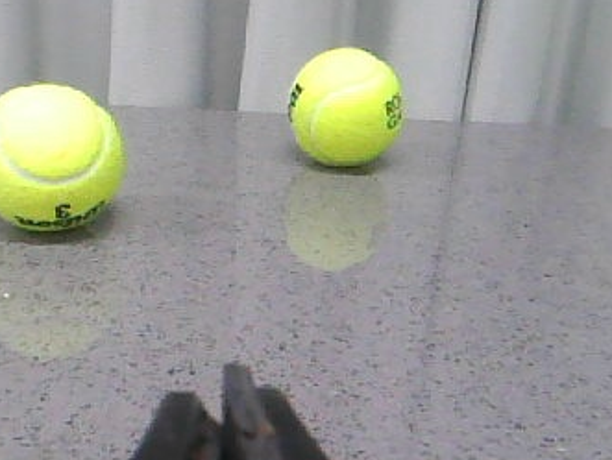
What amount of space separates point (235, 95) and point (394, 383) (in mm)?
391

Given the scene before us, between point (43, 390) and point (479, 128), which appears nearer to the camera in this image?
point (43, 390)

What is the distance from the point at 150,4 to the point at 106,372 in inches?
14.96

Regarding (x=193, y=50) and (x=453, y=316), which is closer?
(x=453, y=316)

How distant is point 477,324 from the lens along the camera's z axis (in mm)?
359

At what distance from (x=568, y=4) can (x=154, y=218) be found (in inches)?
15.09

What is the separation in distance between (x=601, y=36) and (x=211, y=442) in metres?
0.64

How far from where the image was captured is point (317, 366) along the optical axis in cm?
31.8

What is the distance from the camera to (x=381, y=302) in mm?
372

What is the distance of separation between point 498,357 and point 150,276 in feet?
0.47

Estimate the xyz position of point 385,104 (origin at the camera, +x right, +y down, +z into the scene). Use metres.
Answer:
(0.043, -0.069, 0.508)

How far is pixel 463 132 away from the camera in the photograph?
2.102 ft

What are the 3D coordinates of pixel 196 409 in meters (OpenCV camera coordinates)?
(-0.014, 0.023, 0.113)

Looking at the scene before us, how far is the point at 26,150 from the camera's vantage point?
37.1 centimetres

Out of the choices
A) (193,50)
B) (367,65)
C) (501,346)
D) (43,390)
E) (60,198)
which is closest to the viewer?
(43,390)

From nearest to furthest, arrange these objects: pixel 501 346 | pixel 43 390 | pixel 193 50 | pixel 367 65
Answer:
pixel 43 390
pixel 501 346
pixel 367 65
pixel 193 50

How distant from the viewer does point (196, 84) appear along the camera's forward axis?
2.127 feet

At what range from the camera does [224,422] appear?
0.12 meters

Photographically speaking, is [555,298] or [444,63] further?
[444,63]

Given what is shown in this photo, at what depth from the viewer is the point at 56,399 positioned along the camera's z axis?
0.28 m

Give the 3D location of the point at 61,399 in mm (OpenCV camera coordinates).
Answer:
(-78, 54, 283)

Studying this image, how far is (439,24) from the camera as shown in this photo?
0.64m

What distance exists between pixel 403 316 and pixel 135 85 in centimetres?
34.7
